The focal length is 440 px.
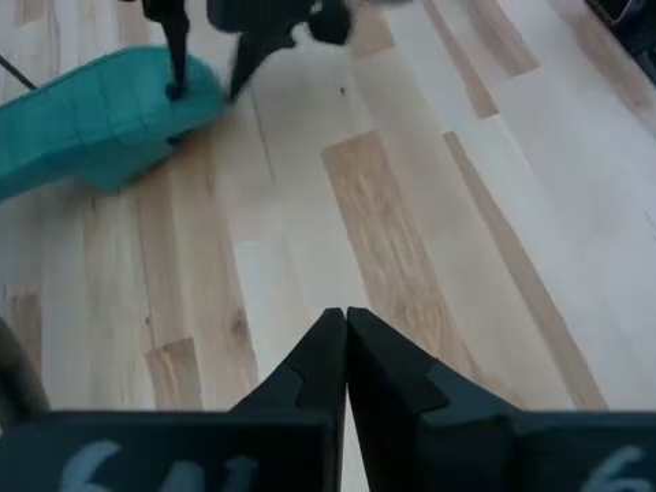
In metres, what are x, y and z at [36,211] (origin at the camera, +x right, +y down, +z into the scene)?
(-0.275, -0.033, 0.401)

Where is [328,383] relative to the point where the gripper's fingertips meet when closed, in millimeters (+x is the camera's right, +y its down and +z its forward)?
(-5, 0, -44)

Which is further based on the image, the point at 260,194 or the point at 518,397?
the point at 260,194

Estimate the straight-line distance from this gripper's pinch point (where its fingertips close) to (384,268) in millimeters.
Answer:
201

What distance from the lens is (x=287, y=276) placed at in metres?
0.32

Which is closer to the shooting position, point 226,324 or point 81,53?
point 226,324

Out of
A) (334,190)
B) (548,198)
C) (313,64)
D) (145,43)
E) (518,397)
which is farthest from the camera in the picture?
(145,43)

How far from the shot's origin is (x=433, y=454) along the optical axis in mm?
53

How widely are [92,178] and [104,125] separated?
5.2cm

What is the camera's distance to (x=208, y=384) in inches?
11.93

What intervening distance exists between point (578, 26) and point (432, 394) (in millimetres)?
385

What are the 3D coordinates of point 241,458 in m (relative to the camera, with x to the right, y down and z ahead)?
(-0.007, 0.017, 0.034)

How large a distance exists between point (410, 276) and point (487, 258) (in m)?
0.05

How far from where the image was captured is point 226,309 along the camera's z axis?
322 mm

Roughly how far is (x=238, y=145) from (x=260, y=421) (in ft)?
1.19

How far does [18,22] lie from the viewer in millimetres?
527

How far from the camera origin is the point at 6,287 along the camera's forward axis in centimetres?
37.4

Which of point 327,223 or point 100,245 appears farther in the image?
point 100,245

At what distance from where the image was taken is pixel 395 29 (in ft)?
1.27

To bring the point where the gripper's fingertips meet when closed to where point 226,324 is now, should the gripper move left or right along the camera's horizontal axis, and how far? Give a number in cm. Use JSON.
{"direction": "left", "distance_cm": 7.9}

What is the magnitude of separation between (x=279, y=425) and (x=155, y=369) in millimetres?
317

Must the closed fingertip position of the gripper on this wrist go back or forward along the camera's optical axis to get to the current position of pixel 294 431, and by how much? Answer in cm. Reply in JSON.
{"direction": "back", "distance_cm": 7.6}

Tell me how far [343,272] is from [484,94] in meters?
0.17

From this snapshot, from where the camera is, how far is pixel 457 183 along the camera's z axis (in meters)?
0.32

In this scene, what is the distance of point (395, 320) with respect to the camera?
29.3 centimetres

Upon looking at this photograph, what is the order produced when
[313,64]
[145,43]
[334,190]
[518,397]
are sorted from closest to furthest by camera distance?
[518,397] < [334,190] < [313,64] < [145,43]

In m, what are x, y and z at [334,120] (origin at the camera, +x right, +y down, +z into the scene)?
(0.005, -0.102, 0.364)
